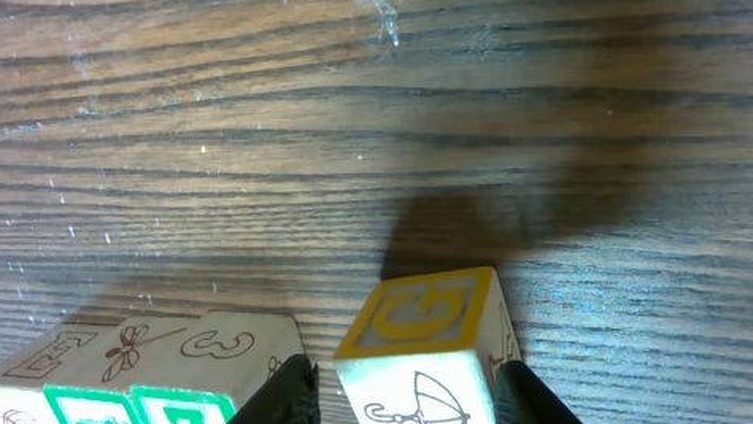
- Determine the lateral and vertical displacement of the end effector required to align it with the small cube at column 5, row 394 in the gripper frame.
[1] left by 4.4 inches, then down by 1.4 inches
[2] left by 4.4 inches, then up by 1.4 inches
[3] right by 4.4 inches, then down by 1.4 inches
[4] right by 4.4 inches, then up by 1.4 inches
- [1] left by 4.4 inches, then down by 1.4 inches
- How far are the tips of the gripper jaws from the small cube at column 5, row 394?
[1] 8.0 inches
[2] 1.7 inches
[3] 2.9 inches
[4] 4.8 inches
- [4] 4.8 inches
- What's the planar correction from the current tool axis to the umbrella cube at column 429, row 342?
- right by 0.1 inches, then up by 0.3 inches
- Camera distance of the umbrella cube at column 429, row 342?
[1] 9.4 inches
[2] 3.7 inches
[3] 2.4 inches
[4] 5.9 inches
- [2] 3.7 inches
